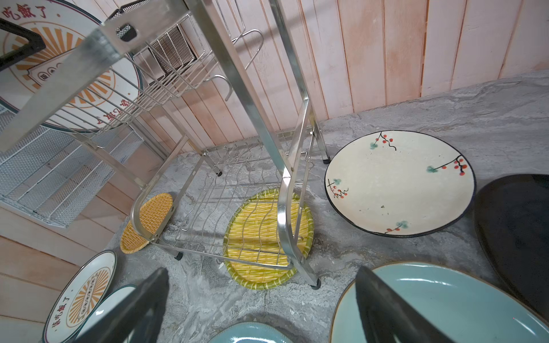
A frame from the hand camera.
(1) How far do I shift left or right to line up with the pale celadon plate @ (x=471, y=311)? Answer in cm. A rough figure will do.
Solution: right by 22
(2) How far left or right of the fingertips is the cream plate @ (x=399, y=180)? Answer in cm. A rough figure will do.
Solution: right by 23
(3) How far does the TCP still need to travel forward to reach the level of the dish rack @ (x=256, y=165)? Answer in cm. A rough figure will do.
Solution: 41
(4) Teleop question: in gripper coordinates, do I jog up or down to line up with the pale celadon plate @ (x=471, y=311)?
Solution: down
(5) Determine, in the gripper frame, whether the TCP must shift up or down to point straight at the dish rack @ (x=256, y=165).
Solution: down
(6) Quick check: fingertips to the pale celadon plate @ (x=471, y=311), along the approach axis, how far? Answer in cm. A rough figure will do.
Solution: 5
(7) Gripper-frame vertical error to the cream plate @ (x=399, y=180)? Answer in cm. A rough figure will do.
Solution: down by 7
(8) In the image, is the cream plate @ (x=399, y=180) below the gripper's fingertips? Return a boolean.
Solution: False
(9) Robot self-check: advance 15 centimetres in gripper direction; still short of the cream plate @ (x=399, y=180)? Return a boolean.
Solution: True
